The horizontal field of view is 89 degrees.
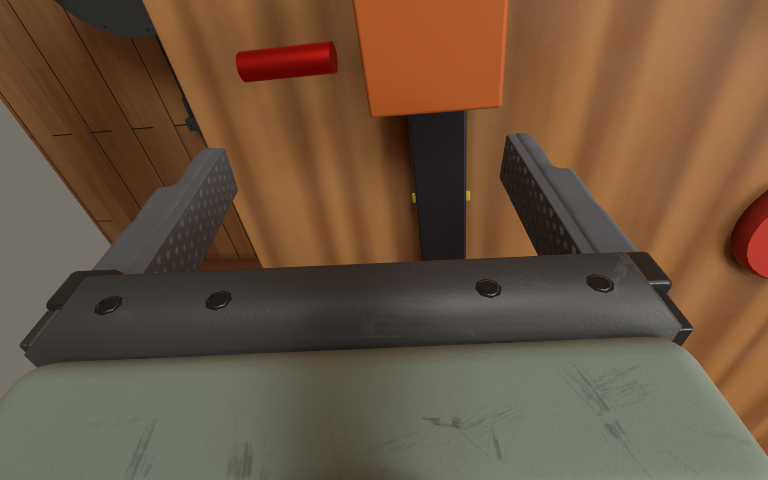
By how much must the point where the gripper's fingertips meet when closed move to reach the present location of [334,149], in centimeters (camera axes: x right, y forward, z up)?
(-2.8, 11.8, 3.3)

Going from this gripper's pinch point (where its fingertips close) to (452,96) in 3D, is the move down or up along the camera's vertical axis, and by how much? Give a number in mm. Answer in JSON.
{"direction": "up", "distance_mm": 34}

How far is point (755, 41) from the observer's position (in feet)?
0.68

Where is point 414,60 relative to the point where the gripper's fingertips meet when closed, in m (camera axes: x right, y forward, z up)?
(0.020, 0.009, 0.046)

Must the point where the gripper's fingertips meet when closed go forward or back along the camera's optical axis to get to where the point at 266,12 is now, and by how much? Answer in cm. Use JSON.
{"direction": "forward", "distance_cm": 6.5}

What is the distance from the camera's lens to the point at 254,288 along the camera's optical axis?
0.07 meters

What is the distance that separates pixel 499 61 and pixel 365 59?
5.8 cm

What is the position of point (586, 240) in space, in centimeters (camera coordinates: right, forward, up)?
(5.3, 10.2, 0.0)

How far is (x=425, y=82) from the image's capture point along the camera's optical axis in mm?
175

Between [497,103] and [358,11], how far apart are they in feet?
0.24

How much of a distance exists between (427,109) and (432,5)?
4.2cm

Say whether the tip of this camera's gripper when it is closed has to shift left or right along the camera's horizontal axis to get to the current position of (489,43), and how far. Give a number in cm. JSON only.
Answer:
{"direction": "right", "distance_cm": 5.1}

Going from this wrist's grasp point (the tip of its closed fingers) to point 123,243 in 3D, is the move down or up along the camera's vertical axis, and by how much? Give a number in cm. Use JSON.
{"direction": "down", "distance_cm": 3.3}

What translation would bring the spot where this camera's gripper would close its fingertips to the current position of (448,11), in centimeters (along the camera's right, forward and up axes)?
(3.3, -0.4, 6.0)

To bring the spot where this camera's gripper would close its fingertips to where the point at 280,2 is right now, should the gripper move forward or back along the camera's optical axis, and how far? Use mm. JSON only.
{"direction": "forward", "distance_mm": 61}

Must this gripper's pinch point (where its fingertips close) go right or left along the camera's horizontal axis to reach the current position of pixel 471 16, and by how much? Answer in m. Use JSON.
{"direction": "right", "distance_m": 0.042}

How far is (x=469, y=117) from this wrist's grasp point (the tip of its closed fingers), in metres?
0.12

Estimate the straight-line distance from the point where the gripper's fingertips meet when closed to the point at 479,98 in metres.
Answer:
0.06

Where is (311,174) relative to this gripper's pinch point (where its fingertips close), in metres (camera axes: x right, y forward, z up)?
(-0.048, 0.133, 0.018)

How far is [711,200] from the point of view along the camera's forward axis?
0.888 ft
